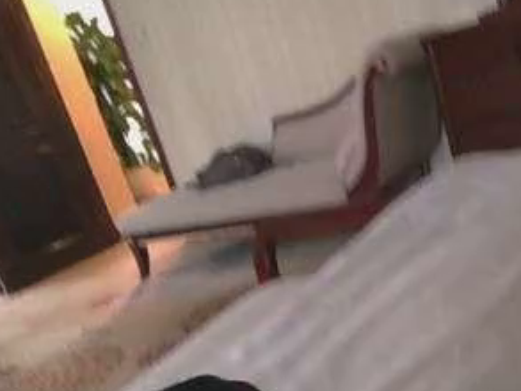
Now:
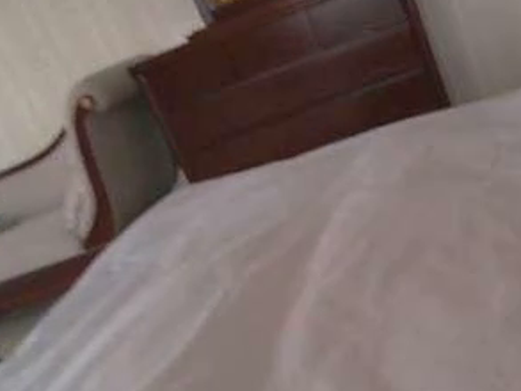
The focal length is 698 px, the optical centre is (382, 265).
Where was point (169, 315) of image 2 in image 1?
[475, 265]
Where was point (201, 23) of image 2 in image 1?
[495, 4]
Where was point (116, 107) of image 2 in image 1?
[403, 73]
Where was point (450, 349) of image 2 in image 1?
out of view
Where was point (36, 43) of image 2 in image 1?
[341, 5]
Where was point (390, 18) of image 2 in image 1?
out of view
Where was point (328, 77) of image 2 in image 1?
out of view
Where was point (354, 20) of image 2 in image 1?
out of view
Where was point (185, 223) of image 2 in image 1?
[479, 188]
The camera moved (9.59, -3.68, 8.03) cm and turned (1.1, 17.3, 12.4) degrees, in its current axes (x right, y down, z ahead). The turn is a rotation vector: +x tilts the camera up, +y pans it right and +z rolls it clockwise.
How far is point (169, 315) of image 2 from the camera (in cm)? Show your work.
Match in image 1: (475, 265)
Lens distortion: small
Corrected for the turn = (475, 265) rotated by (-1.1, -17.3, -12.4) degrees = (263, 281)
Disparity in x = 263 - 169 = 94 px
Pixels from centre = 263 - 382 = -119 px
Depth = (focal length * move right - pixels from centre * move ahead) / disparity = (698 * 9.59 - (-119) * 8.03) / 94 = (6693.82 - (-955.57)) / 94 = 7649.39 / 94 = 81.4 cm
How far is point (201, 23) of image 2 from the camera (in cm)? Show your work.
Match in image 1: (495, 4)
Lens distortion: small
Corrected for the turn = (495, 4) rotated by (-1.1, -17.3, -12.4) degrees = (227, 22)
Disparity in x = 227 - 201 = 26 px
Pixels from centre = 227 - 382 = -155 px
Depth = (focal length * move right - pixels from centre * move ahead) / disparity = (698 * 9.59 - (-155) * 8.03) / 26 = (6693.82 - (-1244.65)) / 26 = 7938.47 / 26 = 305.3 cm
